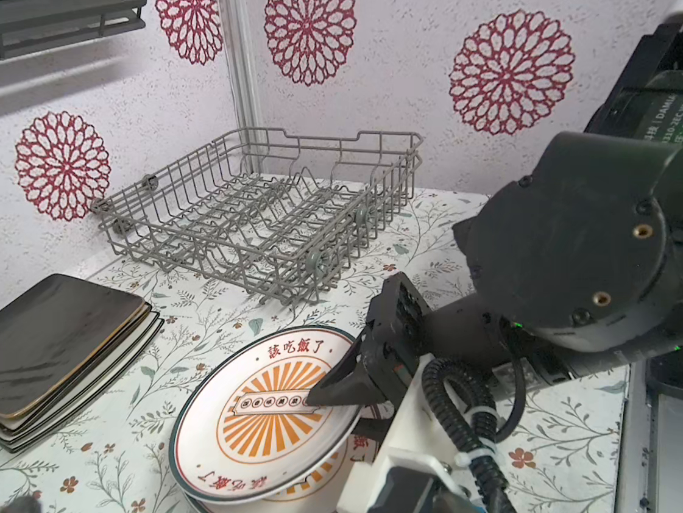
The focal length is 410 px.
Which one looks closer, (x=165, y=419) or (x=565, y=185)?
(x=565, y=185)

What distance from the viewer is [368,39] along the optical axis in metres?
0.819

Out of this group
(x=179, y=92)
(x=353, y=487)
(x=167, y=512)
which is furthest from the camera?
(x=179, y=92)

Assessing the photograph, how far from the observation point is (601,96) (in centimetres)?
72.2

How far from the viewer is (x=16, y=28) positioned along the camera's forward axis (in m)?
0.433

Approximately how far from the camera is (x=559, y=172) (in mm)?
174

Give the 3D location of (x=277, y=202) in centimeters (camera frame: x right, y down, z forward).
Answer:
(-13.6, -10.1, 82.2)

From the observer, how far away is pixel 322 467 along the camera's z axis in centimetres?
32.3

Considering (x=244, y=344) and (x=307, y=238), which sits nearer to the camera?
(x=244, y=344)

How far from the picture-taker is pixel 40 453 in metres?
0.355

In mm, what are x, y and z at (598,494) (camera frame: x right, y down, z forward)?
(183, 166, 348)

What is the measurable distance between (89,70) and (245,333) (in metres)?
0.516

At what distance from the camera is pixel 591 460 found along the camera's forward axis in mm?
373

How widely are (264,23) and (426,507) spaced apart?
0.926m

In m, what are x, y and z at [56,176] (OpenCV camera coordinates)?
(-0.481, -0.130, 0.612)

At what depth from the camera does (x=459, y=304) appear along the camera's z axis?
25.9cm

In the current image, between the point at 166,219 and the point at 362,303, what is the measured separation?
48.4 cm

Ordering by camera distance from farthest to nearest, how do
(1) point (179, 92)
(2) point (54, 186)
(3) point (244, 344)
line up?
(1) point (179, 92)
(2) point (54, 186)
(3) point (244, 344)

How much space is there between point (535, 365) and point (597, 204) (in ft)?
0.321

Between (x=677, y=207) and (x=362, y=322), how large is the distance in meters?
0.363

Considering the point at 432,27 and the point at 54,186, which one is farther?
the point at 432,27

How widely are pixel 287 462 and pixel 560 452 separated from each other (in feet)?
0.740

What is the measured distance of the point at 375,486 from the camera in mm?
193
